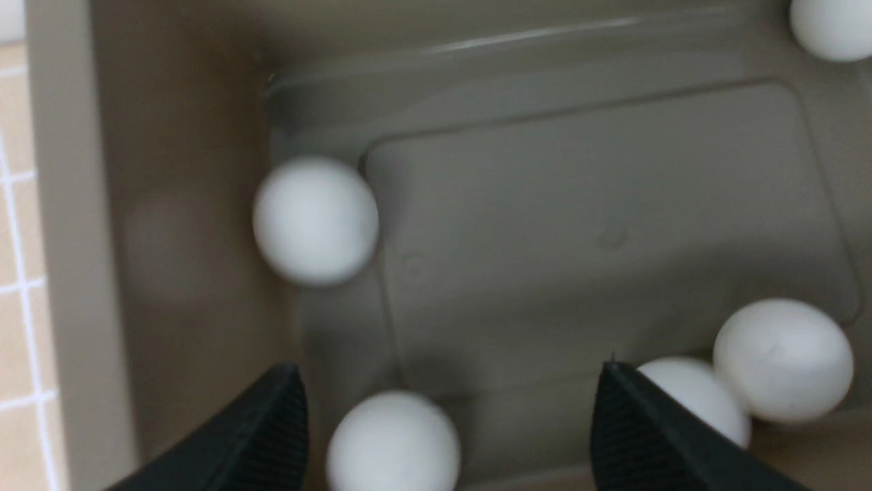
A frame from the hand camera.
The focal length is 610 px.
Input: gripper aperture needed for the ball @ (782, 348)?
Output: I'd put it at 3.6 centimeters.
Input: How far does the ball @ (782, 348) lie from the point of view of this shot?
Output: It's roughly 18.5 centimeters from the lens.
